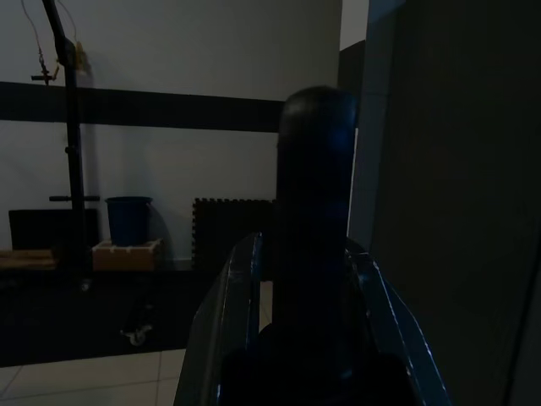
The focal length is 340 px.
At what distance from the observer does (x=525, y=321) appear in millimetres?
473

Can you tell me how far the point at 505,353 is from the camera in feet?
1.65

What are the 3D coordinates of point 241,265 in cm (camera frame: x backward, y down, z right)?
(-8.5, 1.5, -0.8)

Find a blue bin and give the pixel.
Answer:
(129,220)

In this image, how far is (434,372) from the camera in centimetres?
6.3

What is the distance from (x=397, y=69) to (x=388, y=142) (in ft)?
0.54

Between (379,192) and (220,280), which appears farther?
(379,192)

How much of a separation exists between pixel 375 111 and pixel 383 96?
39mm

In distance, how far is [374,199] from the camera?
85.9cm

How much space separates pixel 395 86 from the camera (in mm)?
768

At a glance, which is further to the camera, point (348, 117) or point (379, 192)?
point (379, 192)

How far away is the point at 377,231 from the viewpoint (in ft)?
2.82

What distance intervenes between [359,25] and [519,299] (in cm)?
63.9

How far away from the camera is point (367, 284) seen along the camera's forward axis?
3.04 inches

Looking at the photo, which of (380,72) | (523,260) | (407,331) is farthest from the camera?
(380,72)

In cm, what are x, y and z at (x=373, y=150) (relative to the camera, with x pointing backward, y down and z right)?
(-82.5, -13.6, 24.6)

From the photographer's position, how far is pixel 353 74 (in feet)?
2.64
